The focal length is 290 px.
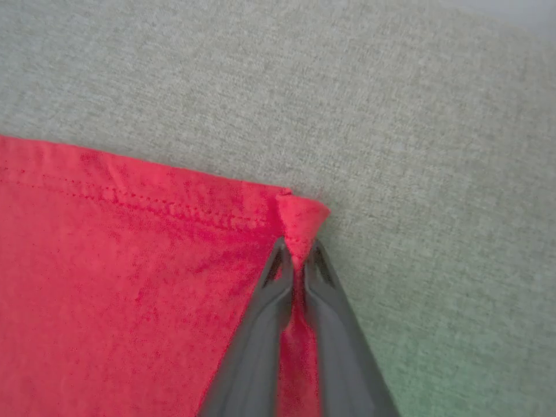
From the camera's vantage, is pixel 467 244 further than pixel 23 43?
No

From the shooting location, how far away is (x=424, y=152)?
0.339ft

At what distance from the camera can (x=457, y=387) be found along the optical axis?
0.090 meters

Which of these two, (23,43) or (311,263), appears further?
(23,43)

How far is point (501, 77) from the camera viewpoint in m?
0.107

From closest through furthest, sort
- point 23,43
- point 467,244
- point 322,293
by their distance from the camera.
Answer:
1. point 322,293
2. point 467,244
3. point 23,43

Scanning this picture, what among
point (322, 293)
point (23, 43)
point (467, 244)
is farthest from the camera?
point (23, 43)

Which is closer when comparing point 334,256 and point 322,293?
point 322,293

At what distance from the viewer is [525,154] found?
0.100m

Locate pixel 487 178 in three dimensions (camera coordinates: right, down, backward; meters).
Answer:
(0.078, -0.011, -0.100)

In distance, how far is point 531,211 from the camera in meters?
0.097

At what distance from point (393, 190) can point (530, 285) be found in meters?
0.059

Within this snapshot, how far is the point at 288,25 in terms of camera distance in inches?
4.67

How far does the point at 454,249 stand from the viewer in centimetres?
9.6

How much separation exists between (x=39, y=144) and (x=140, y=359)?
0.087 m

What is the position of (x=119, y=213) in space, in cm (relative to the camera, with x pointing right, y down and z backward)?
(-5.6, 0.2, -10.5)

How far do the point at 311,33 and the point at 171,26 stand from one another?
0.197 ft

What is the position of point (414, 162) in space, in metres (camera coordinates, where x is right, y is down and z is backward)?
(0.051, -0.017, -0.103)

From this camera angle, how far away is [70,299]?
10.1 centimetres

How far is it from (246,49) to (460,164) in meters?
0.096

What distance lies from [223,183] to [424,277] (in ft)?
0.256

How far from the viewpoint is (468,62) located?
110 mm

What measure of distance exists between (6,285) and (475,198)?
170 millimetres
